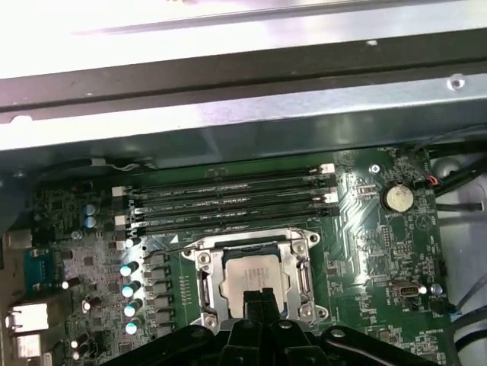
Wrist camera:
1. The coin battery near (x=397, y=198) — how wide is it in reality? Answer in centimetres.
2.2 cm
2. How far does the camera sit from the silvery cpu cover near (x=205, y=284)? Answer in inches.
8.6 in
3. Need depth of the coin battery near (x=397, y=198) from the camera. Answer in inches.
8.7 in
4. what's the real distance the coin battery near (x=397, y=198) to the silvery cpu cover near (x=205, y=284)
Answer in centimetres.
15.4 cm
